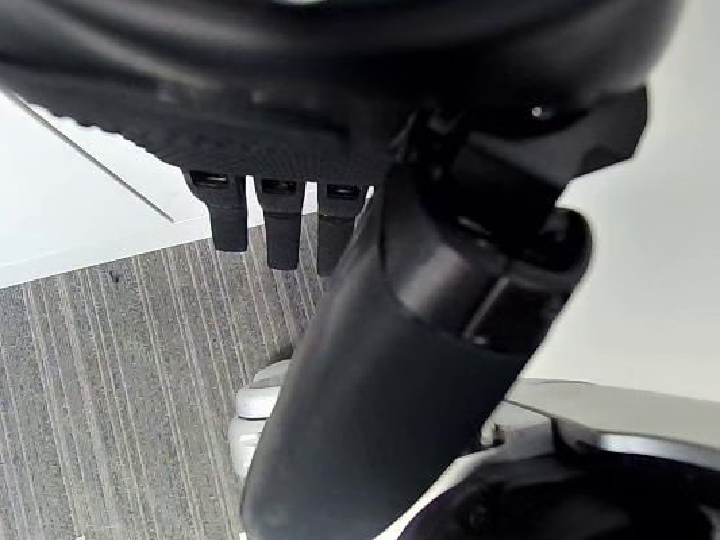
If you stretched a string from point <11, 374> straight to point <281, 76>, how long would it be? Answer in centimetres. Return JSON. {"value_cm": 75.2}
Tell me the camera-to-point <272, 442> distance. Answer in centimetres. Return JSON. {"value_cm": 7.3}
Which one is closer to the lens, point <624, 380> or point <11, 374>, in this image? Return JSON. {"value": "point <624, 380>"}
